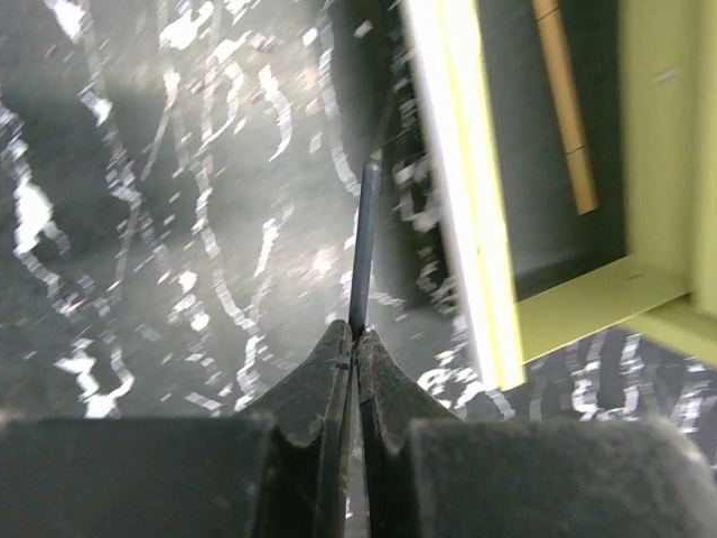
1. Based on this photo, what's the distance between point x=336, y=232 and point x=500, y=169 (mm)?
99 mm
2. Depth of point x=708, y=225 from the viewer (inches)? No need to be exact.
9 in
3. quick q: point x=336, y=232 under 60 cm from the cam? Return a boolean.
true
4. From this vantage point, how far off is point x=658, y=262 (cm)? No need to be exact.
30 cm
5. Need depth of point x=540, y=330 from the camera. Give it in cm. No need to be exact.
27 cm
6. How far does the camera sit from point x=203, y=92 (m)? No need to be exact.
0.21 m
